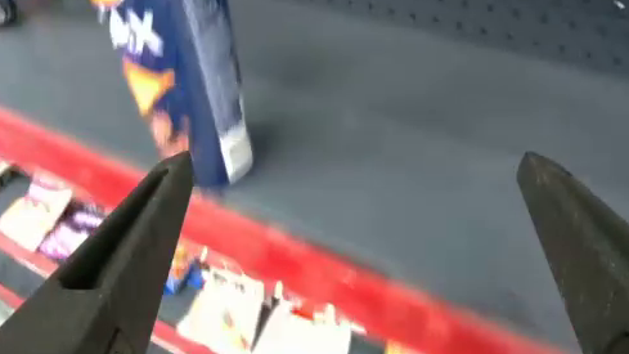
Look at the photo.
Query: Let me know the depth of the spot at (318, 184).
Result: I'd say 301 mm.
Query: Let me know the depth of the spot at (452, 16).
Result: I'd say 441 mm.
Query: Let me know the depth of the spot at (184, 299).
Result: I'd say 691 mm.
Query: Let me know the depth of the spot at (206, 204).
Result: I'd say 295 mm.
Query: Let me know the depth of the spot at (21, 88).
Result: I'd say 400 mm.
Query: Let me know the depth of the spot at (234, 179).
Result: I'd say 291 mm.
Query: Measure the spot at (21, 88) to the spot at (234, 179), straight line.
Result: Best guess: 260 mm.
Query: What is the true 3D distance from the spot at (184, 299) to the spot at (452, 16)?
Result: Close to 569 mm.
